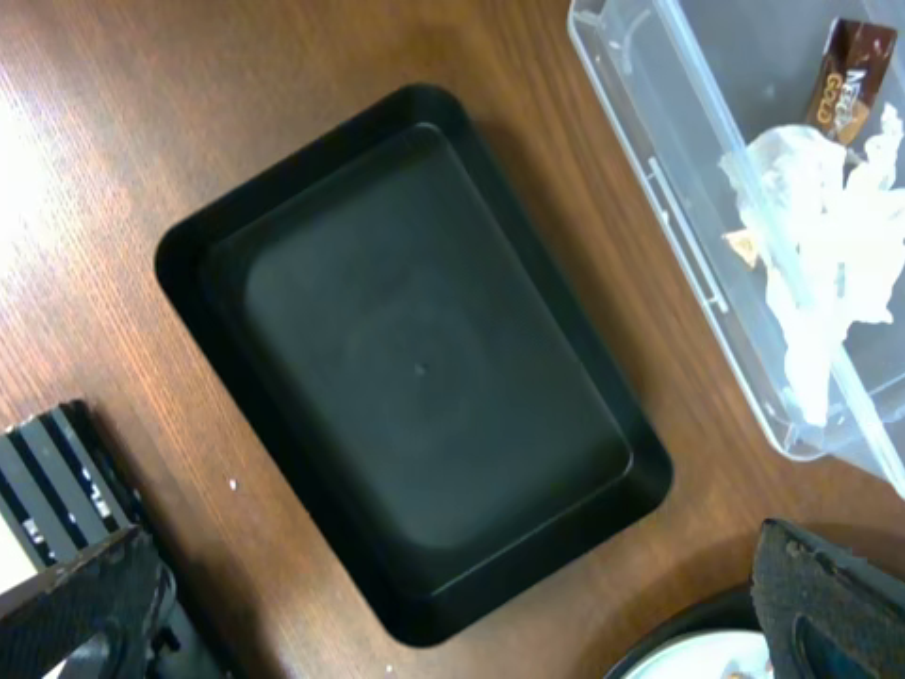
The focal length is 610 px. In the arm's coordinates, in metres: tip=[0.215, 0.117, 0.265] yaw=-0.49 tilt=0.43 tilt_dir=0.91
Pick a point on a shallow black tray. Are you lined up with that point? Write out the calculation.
Shallow black tray: at (361, 281)
Where the gripper would land: (425, 381)
Offset right in the picture ~ -0.038 m
Offset up in the picture ~ 0.059 m
Picture right, in the arm's axes = (cos(yaw), sin(yaw)) = (cos(-0.49), sin(-0.49)) = (0.882, -0.471)
Picture up, in the arm's axes = (-sin(yaw), cos(yaw)) = (0.471, 0.882)
Move = offset right * picture right + offset up * picture up = -0.038 * (0.882, -0.471) + 0.059 * (0.471, 0.882) = (-0.006, 0.070) m
New position = tip + move = (0.215, 0.117) + (-0.006, 0.070) = (0.209, 0.187) m
Length of the move = sqrt((-0.006)**2 + 0.070**2) = 0.070 m
Lined up (within 0.02 m)? 0.070 >= 0.02, so no
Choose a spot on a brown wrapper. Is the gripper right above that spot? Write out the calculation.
Brown wrapper: at (860, 44)
Where the gripper would land: (425, 381)
Offset right in the picture ~ 0.252 m
Offset up in the picture ~ 0.200 m
Picture right, in the arm's axes = (cos(yaw), sin(yaw)) = (cos(-0.49), sin(-0.49)) = (0.882, -0.471)
Picture up, in the arm's axes = (-sin(yaw), cos(yaw)) = (0.471, 0.882)
Move = offset right * picture right + offset up * picture up = 0.252 * (0.882, -0.471) + 0.200 * (0.471, 0.882) = (0.316, 0.058) m
New position = tip + move = (0.215, 0.117) + (0.316, 0.058) = (0.531, 0.175) m
Length of the move = sqrt(0.316**2 + 0.058**2) = 0.321 m
Lined up (within 0.02 m)? 0.321 >= 0.02, so no
